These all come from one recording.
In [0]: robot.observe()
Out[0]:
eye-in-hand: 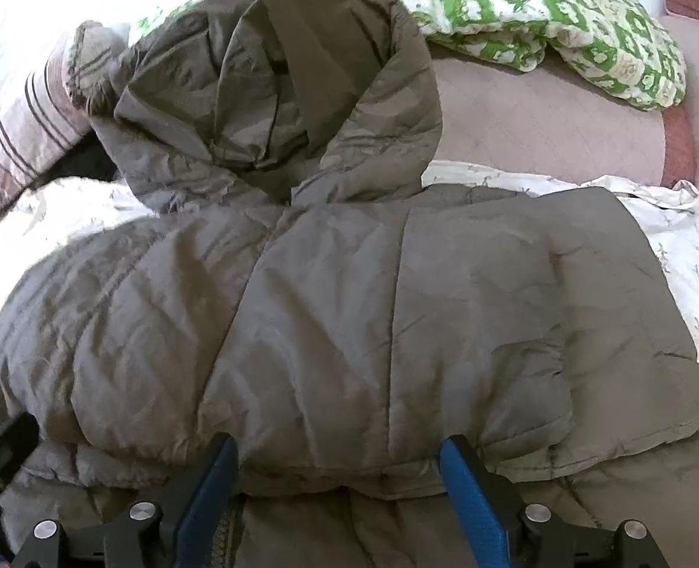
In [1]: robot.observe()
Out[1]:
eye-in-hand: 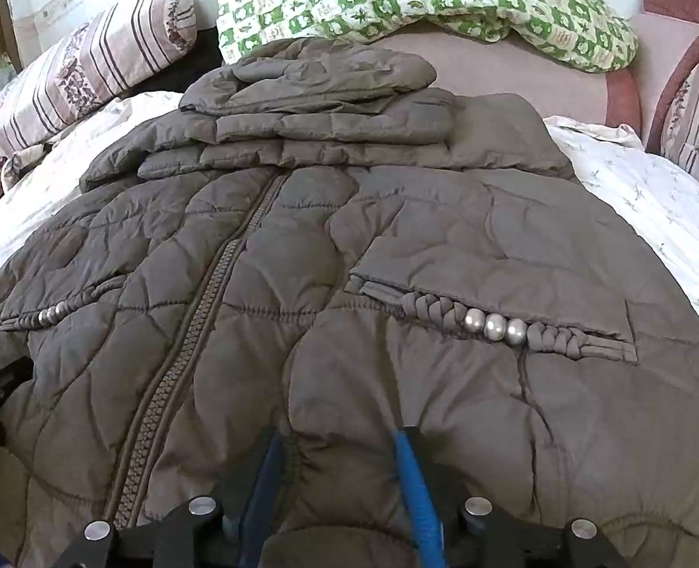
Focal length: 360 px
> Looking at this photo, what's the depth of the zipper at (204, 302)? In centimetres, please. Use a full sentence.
The camera sees the zipper at (204, 302) at a depth of 15.7 centimeters.
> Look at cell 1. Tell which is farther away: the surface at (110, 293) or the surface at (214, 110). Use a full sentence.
Seen from the camera, of the surface at (110, 293) and the surface at (214, 110) the further one is the surface at (214, 110).
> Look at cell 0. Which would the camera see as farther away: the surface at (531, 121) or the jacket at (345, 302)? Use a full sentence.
In terms of distance to the camera, between the surface at (531, 121) and the jacket at (345, 302) the larger belongs to the surface at (531, 121).
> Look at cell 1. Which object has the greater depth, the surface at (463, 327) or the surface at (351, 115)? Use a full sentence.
Checking the surface at (463, 327) against the surface at (351, 115), the farther from the camera turns out to be the surface at (351, 115).
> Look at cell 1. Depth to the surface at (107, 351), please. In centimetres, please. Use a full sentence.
The depth of the surface at (107, 351) is 13.3 centimeters.
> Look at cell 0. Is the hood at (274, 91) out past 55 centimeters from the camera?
no
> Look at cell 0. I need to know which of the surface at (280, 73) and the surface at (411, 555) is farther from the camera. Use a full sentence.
Measured from the camera, the farther of the surface at (280, 73) and the surface at (411, 555) is the surface at (280, 73).
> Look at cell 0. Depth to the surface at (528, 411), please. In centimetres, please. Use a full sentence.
The z-distance from the camera to the surface at (528, 411) is 10.8 centimeters.
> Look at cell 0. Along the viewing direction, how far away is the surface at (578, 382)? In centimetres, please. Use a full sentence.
The camera sees the surface at (578, 382) at a depth of 12.3 centimeters.
